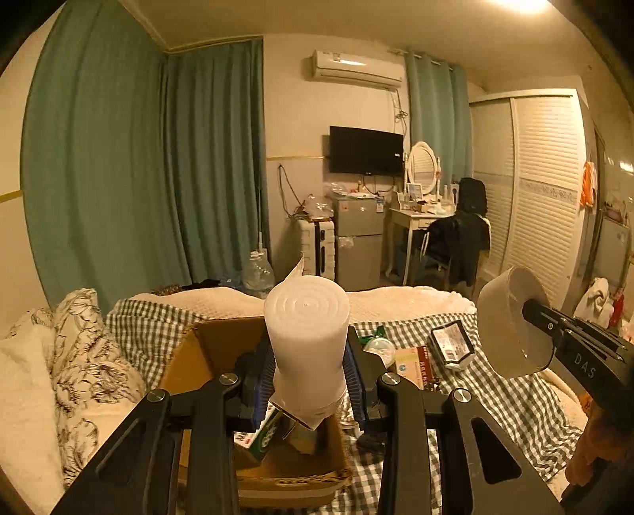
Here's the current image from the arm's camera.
Give me the width of the white foam roll at (307, 310), please.

My estimate is 2.8 cm.

depth from camera for the white foam roll at (307, 310)

The camera is 9.0 cm from the white foam roll at (307, 310).

